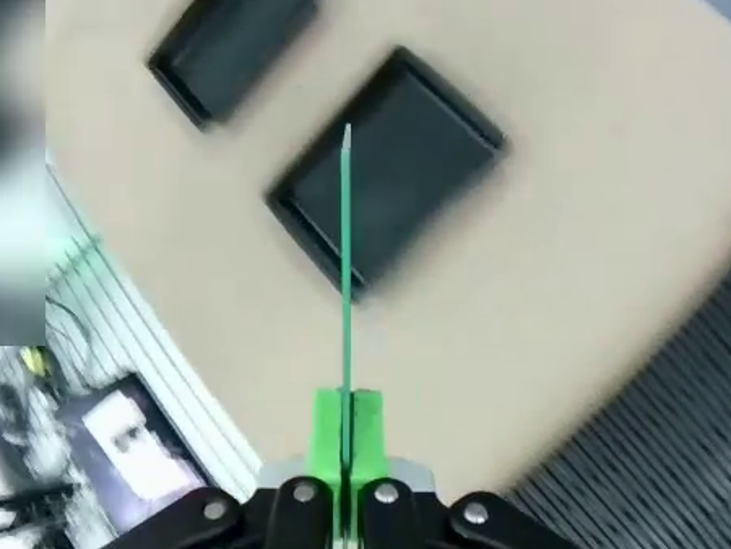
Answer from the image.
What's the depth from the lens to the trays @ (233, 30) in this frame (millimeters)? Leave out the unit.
586

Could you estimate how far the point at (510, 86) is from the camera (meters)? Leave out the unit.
0.472

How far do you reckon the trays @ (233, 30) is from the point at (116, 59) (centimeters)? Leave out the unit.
18.7

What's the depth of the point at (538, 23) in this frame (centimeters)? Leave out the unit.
46.2

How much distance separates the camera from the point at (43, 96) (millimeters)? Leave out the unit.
719

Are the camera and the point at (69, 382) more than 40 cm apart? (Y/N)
Y

